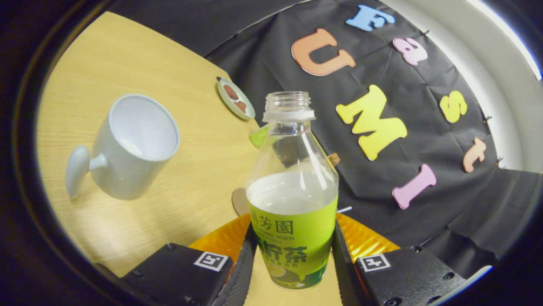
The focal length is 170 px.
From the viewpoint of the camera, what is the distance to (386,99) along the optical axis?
0.666 metres

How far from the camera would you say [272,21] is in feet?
2.333

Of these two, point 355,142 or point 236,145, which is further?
point 355,142

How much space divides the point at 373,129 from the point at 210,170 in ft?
2.312

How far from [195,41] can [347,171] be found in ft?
3.585

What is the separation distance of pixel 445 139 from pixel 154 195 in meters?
1.149

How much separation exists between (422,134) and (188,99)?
998 mm

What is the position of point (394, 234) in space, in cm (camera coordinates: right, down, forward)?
(61.9, 51.5, 64.1)

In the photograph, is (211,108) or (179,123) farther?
(211,108)

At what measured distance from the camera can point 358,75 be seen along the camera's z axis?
0.692m

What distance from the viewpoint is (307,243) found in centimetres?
9.4

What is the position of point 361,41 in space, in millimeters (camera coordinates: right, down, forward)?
(461, -697, 657)

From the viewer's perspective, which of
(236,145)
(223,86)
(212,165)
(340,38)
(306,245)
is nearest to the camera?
(306,245)

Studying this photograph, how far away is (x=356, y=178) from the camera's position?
0.718 m

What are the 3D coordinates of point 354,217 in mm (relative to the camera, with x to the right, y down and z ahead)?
(392, 370, 726)

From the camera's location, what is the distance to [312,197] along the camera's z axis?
91 millimetres

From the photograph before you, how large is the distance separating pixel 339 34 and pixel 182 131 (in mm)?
939

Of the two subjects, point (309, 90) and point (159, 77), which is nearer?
point (159, 77)

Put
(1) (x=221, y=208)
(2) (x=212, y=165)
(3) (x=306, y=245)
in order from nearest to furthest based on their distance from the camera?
(3) (x=306, y=245) → (1) (x=221, y=208) → (2) (x=212, y=165)

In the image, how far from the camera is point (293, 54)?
728 mm

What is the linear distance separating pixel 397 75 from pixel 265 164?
94.5 cm

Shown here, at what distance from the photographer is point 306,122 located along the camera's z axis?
0.326ft

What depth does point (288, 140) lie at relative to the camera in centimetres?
9.8
